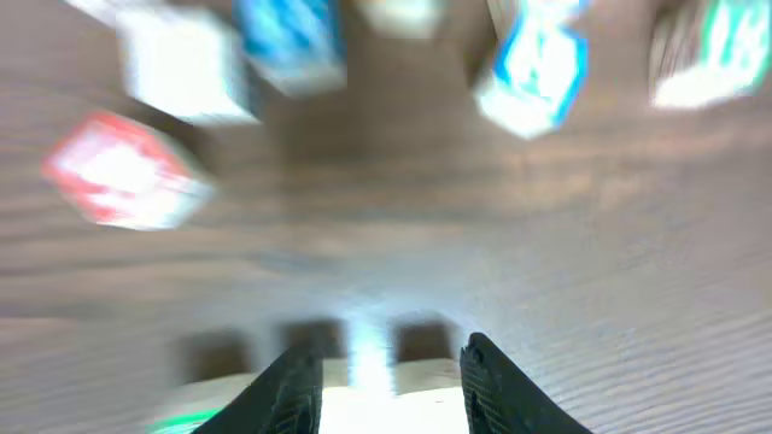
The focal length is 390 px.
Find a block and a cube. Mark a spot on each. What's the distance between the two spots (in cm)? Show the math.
Block: pixel (532, 84), depth ≈ 15.6 cm
Cube: pixel (124, 172), depth ≈ 14.1 cm
Gap in the image plane ≈ 15.8 cm
Depth gap = 15.6 − 14.1 = 1.5 cm
Distance = √(gap in the image plane² + depth gap²) = √(15.8² + 1.5²) = 15.9 cm
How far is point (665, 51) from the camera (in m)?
0.18
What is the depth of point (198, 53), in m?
0.14
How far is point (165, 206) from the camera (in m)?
0.15
